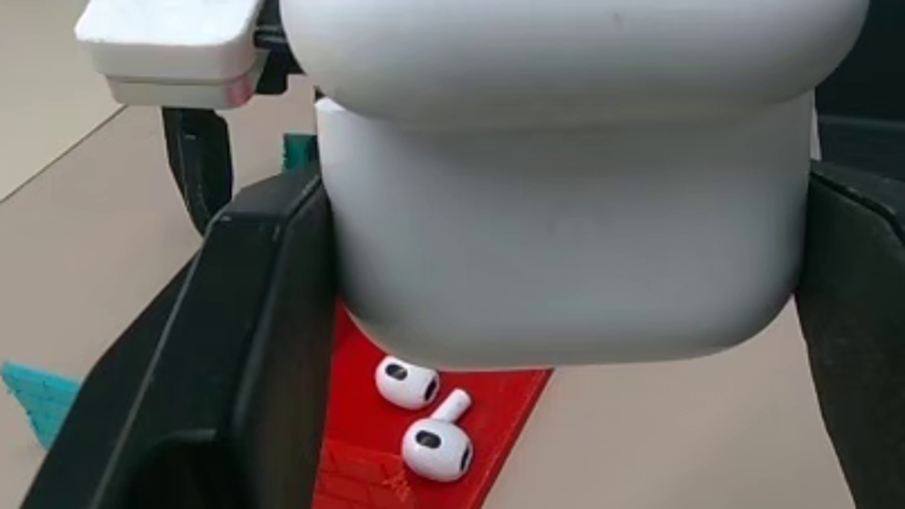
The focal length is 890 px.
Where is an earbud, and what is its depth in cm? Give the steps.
Pixel: (437, 449)
Endpoints: (406, 435), (467, 435)
Span in the image = 467 - 406 = 61 px
Actual span: about 1.6 cm
Distance from the camera = focal length * actual span / span in the image = 890 * 1.6 / 61 = 23.3 cm
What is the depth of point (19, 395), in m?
0.263
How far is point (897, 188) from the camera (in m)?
0.085
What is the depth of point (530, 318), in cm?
9.1
